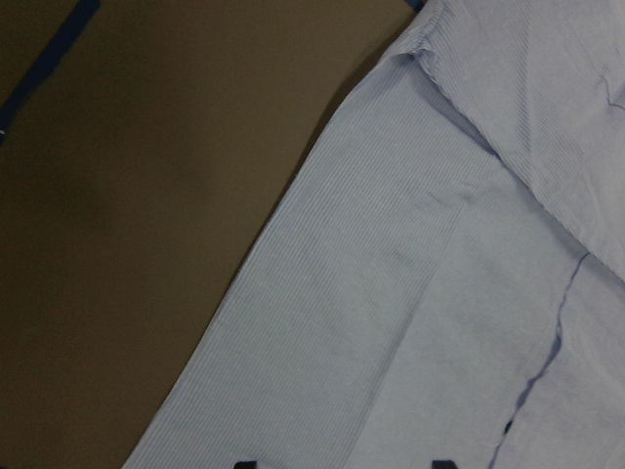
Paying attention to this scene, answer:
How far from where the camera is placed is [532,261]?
15.06 inches

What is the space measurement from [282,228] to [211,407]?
4.79 inches

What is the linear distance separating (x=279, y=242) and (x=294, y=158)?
0.185 ft

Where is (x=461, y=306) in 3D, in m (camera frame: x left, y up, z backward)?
(-0.117, -0.054, -0.357)

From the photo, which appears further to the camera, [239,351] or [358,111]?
[358,111]

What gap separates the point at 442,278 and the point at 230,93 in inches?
8.05

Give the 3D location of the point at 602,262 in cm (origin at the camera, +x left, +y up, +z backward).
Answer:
(-25.7, -2.2, -40.2)

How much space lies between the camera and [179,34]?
269 millimetres

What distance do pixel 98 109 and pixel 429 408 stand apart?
12.10 inches

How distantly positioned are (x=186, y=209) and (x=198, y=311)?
0.063 metres

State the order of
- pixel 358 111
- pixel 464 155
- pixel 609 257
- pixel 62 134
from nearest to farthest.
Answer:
1. pixel 62 134
2. pixel 358 111
3. pixel 464 155
4. pixel 609 257

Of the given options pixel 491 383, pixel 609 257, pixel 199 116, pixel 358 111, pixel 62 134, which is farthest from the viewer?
pixel 609 257

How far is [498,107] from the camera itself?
35.0 centimetres

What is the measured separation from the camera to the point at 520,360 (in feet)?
1.250

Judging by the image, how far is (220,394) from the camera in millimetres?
286

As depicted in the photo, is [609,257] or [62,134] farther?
[609,257]

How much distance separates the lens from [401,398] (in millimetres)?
340

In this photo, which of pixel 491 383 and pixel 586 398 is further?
pixel 586 398

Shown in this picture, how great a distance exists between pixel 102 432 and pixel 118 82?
0.201 m

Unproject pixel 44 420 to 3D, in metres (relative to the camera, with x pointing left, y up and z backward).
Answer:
(0.149, -0.102, -0.251)

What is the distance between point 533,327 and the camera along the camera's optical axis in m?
0.385

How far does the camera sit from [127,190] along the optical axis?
262 millimetres

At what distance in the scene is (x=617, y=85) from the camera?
15.79 inches
